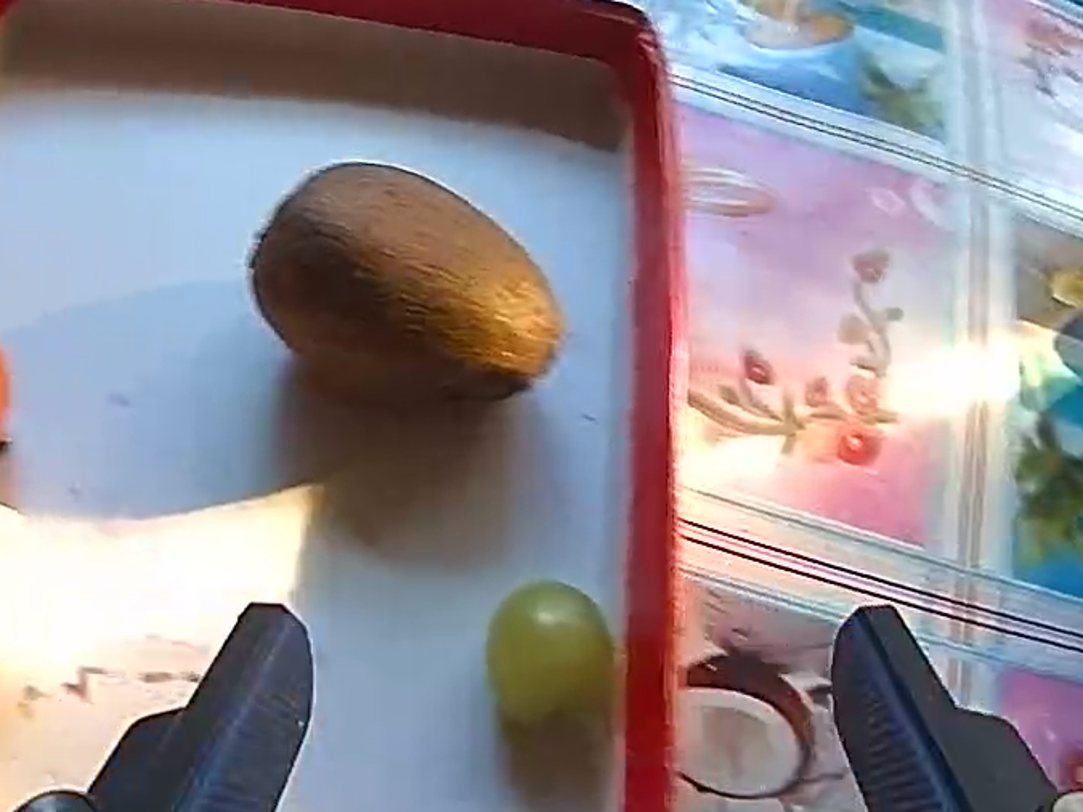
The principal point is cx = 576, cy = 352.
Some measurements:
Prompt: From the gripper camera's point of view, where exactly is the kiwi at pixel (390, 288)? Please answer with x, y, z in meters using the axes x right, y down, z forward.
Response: (-0.033, -0.014, 0.178)

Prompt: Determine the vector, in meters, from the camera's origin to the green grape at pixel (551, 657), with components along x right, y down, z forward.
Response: (-0.003, 0.049, 0.160)

